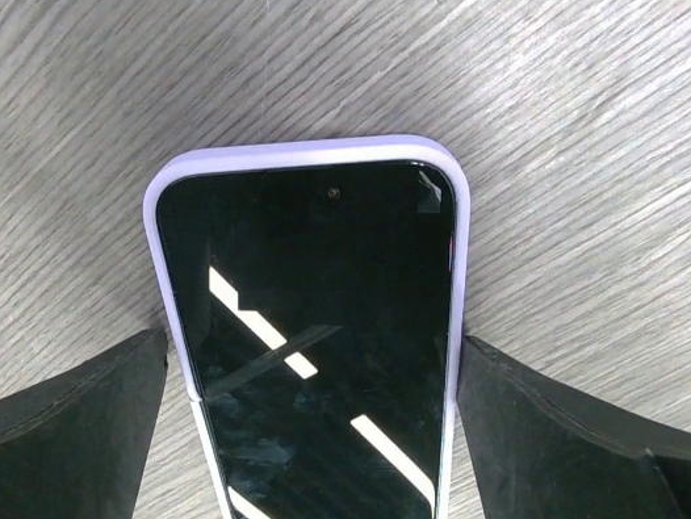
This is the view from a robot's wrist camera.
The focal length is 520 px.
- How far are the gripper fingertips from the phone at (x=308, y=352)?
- About 0.009m.
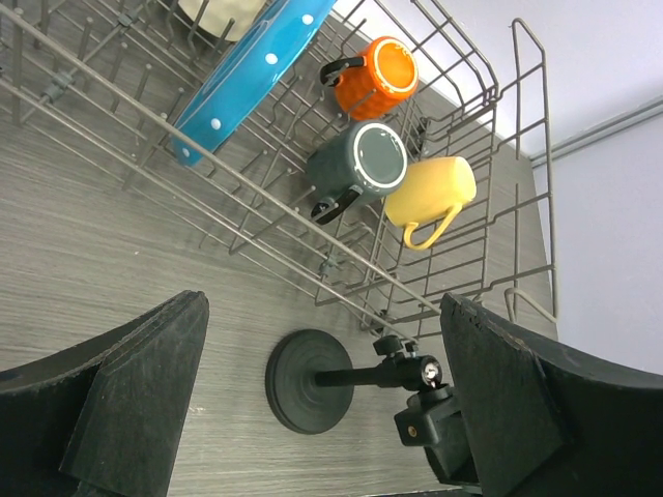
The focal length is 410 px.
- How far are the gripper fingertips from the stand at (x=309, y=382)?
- About 0.315m.
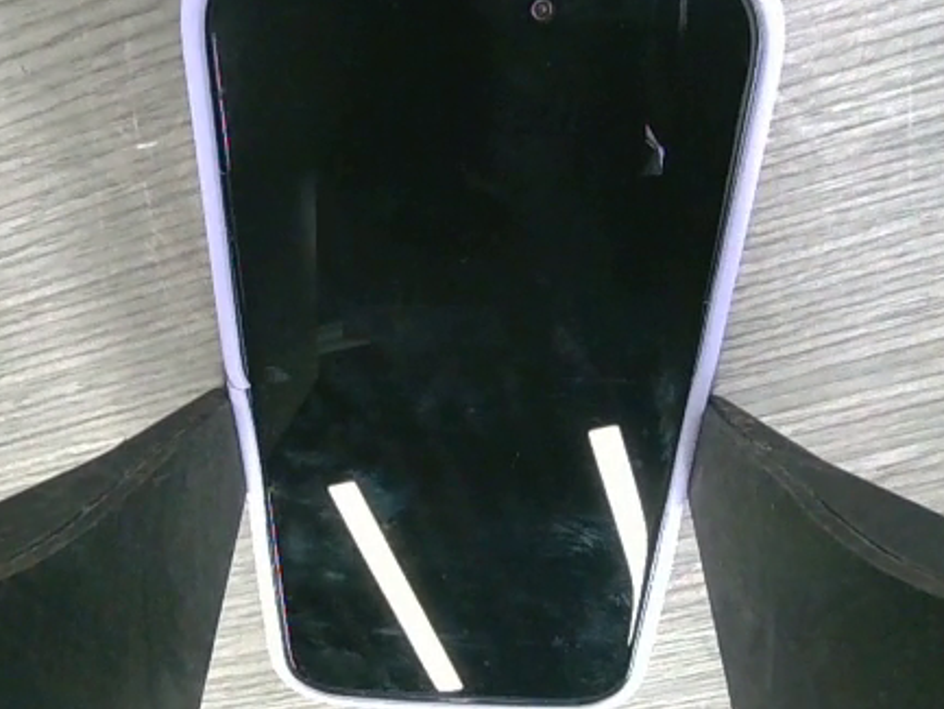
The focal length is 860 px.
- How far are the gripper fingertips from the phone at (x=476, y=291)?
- About 0.032m.
